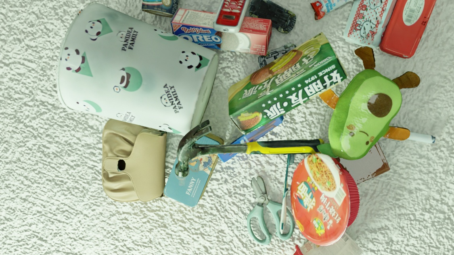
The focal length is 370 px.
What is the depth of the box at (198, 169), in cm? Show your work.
Opposite edges: (210, 133), (180, 202)
Physical span ≈ 17.5 cm
Span in pixels = √((210 - 180)² + (202 - 133)²) = 75 px
Distance from the camera = focal length · physical span / span in pixels = 370 · 17.5 / 75 = 86.3 cm
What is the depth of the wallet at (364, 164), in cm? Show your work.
Opposite edges: (346, 169), (383, 154)
Physical span ≈ 9.0 cm
Span in pixels = √((383 - 346)² + (169 - 154)²) = 40 px
Distance from the camera = focal length · physical span / span in pixels = 370 · 9.0 / 40 = 83.2 cm
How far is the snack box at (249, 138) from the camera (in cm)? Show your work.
Opposite edges: (219, 158), (281, 115)
Physical span ≈ 16.7 cm
Span in pixels = √((281 - 219)² + (158 - 115)²) = 75 px
Distance from the camera = focal length · physical span / span in pixels = 370 · 16.7 / 75 = 82.4 cm
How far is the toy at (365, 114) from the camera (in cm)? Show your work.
Opposite edges: (360, 47), (360, 158)
Physical span ≈ 23.1 cm
Span in pixels = 158 - 47 = 111 px
Distance from the camera = focal length · physical span / span in pixels = 370 · 23.1 / 111 = 77.0 cm
